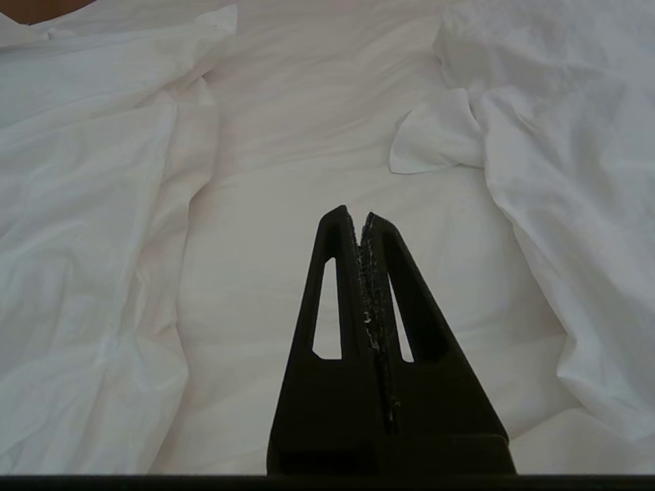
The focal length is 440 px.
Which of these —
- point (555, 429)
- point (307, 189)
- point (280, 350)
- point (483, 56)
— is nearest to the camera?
point (555, 429)

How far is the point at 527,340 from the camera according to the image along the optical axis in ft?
0.996

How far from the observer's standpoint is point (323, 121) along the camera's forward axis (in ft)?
1.568

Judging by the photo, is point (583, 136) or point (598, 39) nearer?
point (583, 136)

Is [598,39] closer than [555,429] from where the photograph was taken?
No

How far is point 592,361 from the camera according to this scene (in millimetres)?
277

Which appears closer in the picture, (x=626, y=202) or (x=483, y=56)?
(x=626, y=202)

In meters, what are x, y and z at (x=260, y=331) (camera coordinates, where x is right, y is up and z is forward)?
(-0.051, -0.066, 0.334)

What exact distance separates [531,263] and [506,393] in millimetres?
92

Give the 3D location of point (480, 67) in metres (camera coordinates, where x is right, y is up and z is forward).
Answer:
(0.158, 0.185, 0.459)

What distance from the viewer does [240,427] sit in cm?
33.4

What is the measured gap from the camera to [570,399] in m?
0.275

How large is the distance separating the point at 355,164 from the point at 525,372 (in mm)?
218

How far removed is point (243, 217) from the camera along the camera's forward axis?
1.192 feet

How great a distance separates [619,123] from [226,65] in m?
0.505

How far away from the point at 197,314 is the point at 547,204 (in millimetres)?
276

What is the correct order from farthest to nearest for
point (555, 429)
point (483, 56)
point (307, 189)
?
point (483, 56), point (307, 189), point (555, 429)

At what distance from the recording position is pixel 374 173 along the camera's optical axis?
1.279ft

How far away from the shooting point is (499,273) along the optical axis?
329 mm

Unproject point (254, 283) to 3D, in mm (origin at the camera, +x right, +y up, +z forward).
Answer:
(-57, -29, 340)

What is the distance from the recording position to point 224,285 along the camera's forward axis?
1.118 ft

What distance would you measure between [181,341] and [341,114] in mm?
299

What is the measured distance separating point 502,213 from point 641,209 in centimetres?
9.0
